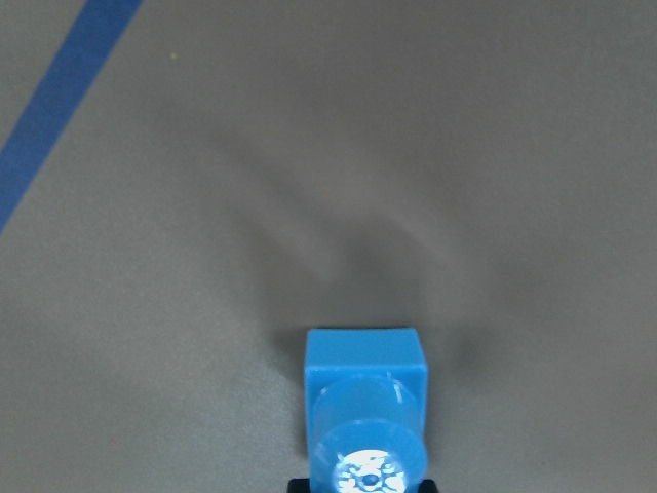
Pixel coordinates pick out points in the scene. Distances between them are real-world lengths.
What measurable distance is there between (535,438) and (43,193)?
17.7cm

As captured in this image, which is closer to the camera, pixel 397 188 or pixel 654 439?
pixel 397 188

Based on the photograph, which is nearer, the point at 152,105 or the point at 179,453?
the point at 152,105

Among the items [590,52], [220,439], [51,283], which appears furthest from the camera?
[220,439]

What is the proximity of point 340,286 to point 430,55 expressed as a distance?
6.8cm

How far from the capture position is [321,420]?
0.125m

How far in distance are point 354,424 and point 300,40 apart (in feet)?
0.316

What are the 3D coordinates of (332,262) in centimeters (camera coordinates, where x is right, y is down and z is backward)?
(0.1, 0.4, -14.1)

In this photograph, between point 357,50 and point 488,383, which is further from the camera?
point 488,383

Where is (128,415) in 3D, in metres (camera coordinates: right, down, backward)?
(-0.069, 0.058, -0.166)

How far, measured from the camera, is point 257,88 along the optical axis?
124 millimetres

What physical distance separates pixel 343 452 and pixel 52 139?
0.114 m

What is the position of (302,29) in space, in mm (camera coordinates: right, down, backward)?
(-7, -54, -118)

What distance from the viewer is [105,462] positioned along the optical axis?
174 mm

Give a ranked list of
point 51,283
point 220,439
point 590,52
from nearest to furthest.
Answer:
1. point 590,52
2. point 51,283
3. point 220,439

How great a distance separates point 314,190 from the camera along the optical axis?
13.3 cm

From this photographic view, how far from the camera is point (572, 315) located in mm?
148

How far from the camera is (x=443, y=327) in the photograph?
0.492 feet

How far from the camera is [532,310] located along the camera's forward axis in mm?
147

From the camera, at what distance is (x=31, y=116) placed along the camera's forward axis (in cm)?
12.9

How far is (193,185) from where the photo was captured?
0.440 ft

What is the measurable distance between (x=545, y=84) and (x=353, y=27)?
0.168ft

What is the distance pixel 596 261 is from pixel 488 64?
2.59 inches
